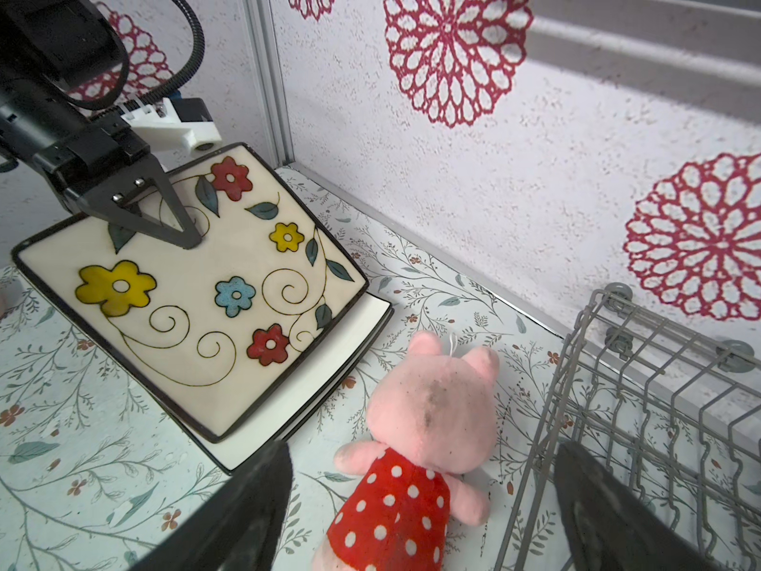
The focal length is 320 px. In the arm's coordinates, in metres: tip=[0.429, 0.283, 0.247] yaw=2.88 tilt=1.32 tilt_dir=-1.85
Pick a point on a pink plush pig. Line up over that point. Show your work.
Pink plush pig: pixel (432, 423)
Where the gripper would land: below the picture
Offset right in the picture: about 0.020 m
Offset up in the picture: about 0.082 m
Picture right, in the arm's axes = (cos(yaw), sin(yaw)) = (cos(2.88), sin(2.88)) = (-0.966, 0.259)
Picture up, in the arm's axes = (-sin(yaw), cos(yaw)) = (-0.259, -0.966)
Move = offset right * picture right + offset up * picture up = 0.020 * (-0.966, 0.259) + 0.082 * (-0.259, -0.966) = (-0.041, -0.074) m
Goal = tip + move = (0.429, 0.283) + (-0.041, -0.074) = (0.388, 0.209) m
Distance to move = sqrt((-0.041)^2 + (-0.074)^2) = 0.085 m
Lined up before moving (within 0.02 m)? 0.085 >= 0.02, so no
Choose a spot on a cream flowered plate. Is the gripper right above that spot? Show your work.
Cream flowered plate: pixel (210, 318)
Where the gripper would land: below the picture
Offset right in the picture: about -0.188 m
Offset up in the picture: about 0.168 m
Picture right, in the arm's axes = (cos(yaw), sin(yaw)) = (cos(2.88), sin(2.88)) = (-0.966, 0.259)
Picture up, in the arm's axes = (-sin(yaw), cos(yaw)) = (-0.259, -0.966)
Move = offset right * picture right + offset up * picture up = -0.188 * (-0.966, 0.259) + 0.168 * (-0.259, -0.966) = (0.138, -0.211) m
Goal = tip + move = (0.429, 0.283) + (0.138, -0.211) = (0.567, 0.072) m
Distance to move = sqrt(0.138^2 + (-0.211)^2) = 0.252 m
Lined up (within 0.02 m)? 0.252 >= 0.02, so no
